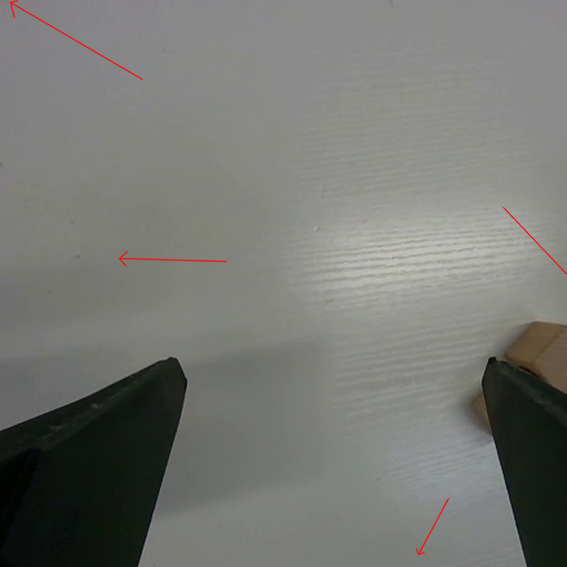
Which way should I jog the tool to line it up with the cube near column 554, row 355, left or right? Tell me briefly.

Right, as far as I can tell.

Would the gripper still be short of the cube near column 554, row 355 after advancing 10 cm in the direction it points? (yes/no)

no

